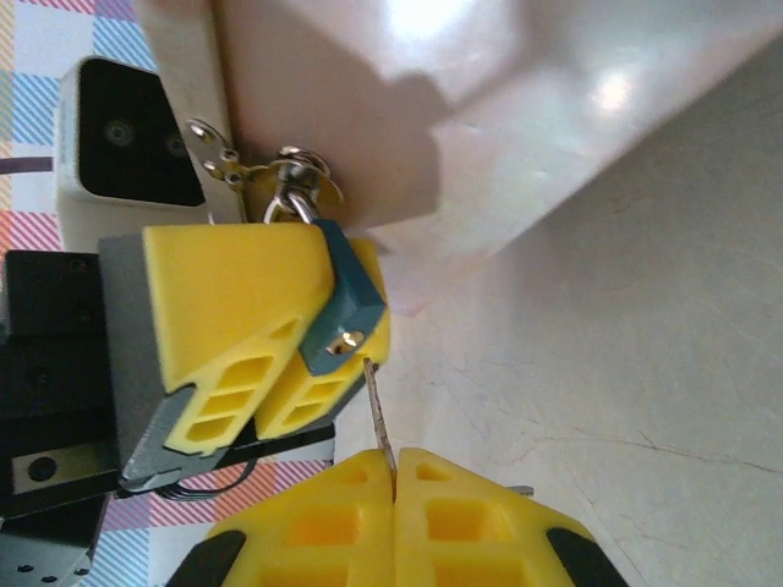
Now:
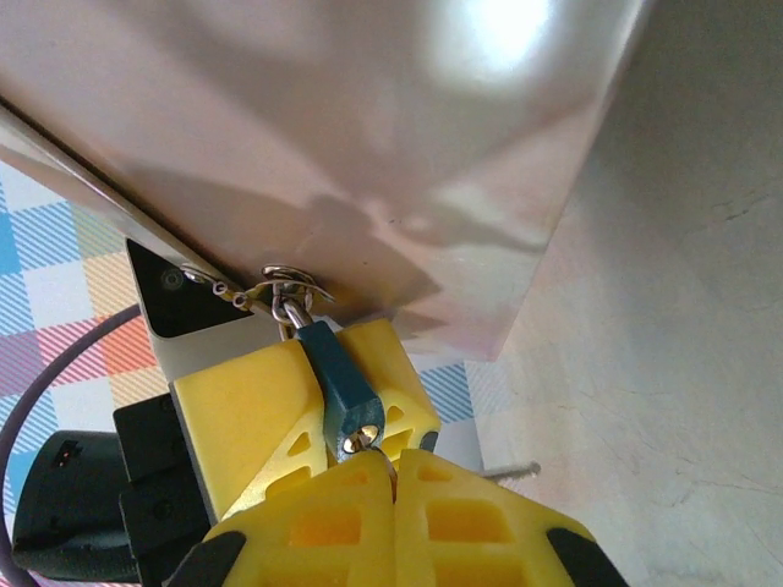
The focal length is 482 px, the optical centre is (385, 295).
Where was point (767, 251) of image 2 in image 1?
[638, 239]
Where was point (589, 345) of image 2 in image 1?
[471, 324]
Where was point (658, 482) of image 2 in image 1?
[504, 444]
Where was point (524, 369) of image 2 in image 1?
[401, 350]
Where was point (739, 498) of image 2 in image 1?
[568, 448]
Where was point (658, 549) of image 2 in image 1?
hidden
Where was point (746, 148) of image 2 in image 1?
[641, 156]
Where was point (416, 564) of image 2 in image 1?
on the gripper
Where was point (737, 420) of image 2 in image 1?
[582, 381]
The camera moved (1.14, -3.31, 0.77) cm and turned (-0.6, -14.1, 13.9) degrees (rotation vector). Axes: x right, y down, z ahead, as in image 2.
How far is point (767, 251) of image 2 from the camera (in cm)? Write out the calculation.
Match in image 1: (638, 239)
Lens distortion: small
Without the rotation = (638, 239) rotated by (0.6, 14.1, -13.9) degrees = (788, 137)
Disparity in y = 137 - 251 = -114 px
Pixels from centre = 137 - 295 = -158 px
Depth = (focal length * move down - pixels from centre * move ahead) / disparity = (482 * (-3.31) - (-158) * 0.77) / (-114) = (-1595.42 - (-121.66)) / (-114) = -1473.76 / (-114) = 12.9 cm
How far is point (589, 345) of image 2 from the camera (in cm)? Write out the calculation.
Match in image 1: (471, 324)
Lens distortion: small
Without the rotation = (471, 324) rotated by (0.6, 14.1, -13.9) degrees = (605, 283)
Disparity in y = 283 - 345 = -62 px
Pixels from centre = 283 - 295 = -12 px
Depth = (focal length * move down - pixels from centre * move ahead) / disparity = (482 * (-3.31) - (-12) * 0.77) / (-62) = (-1595.42 - (-9.24)) / (-62) = -1586.18 / (-62) = 25.6 cm
